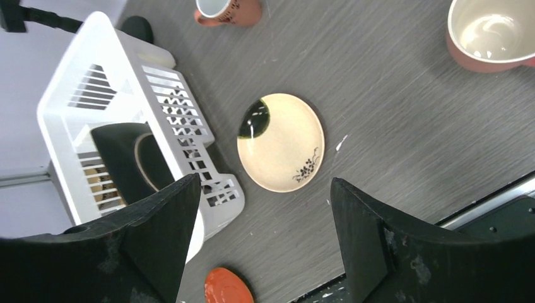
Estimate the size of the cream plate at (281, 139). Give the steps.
True size ≈ 15.1 cm
Edge pixels: (266, 188), (296, 97)
Size in pixels = √((296 − 266)² + (188 − 97)²) = 96 px
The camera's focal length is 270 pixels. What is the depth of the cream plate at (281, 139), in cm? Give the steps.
Depth = focal length × true size ÷ size in pixels = 270 × 15.1 ÷ 96 = 42.5 cm
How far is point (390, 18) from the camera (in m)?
0.34
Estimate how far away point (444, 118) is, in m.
0.32
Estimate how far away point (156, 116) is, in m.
0.37
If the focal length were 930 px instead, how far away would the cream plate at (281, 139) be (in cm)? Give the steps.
Depth = focal length × true size ÷ size in pixels = 930 × 15.1 ÷ 96 = 146.3 cm
